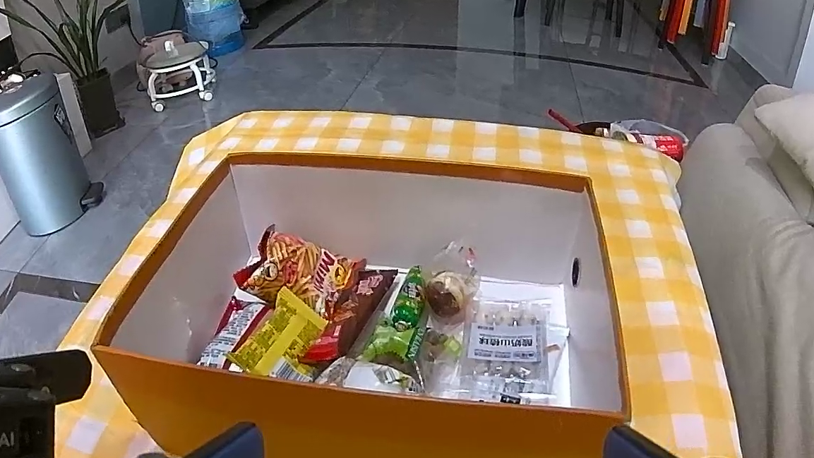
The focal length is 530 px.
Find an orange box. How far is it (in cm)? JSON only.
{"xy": [531, 227], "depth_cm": 42.0}
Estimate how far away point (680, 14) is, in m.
2.131
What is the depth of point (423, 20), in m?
2.459
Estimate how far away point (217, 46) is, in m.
2.068
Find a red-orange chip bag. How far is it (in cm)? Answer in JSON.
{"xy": [292, 262], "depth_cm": 40.8}
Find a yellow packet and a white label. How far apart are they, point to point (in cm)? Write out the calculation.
Yellow packet: pixel (272, 351), depth ~ 35.1 cm
White label: pixel (492, 341), depth ~ 38.2 cm
Difference in the image plane ~ 15.3 cm
Depth difference = 38.2 - 35.1 = 3.1 cm
Total distance = sqrt(difference in the image plane**2 + depth difference**2) = sqrt(15.3**2 + 3.1**2) = 15.6 cm
